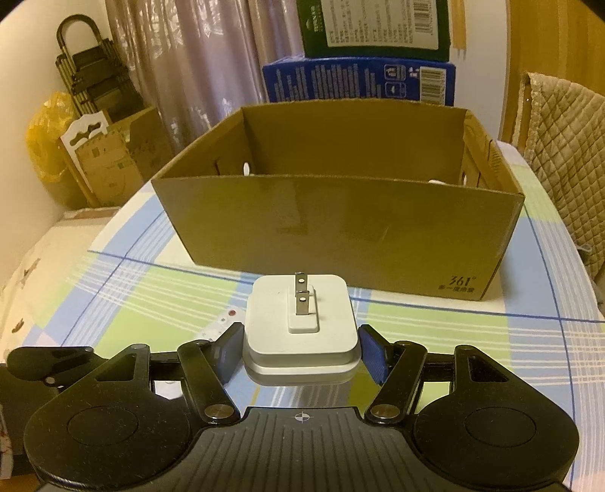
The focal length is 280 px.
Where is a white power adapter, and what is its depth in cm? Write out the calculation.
Position in the image: (301, 327)
Opposite edges: (245, 331), (356, 327)
Size in the image = sqrt((356 - 245)**2 + (331 - 327)**2) = 111 px
True size ~ 5.0 cm
Depth = focal length * true size / size in the image = 280 * 5.0 / 111 = 12.6 cm
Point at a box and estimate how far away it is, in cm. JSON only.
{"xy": [339, 197], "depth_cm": 20.6}
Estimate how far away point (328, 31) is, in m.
0.291
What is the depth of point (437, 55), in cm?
26.8
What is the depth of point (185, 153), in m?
0.291
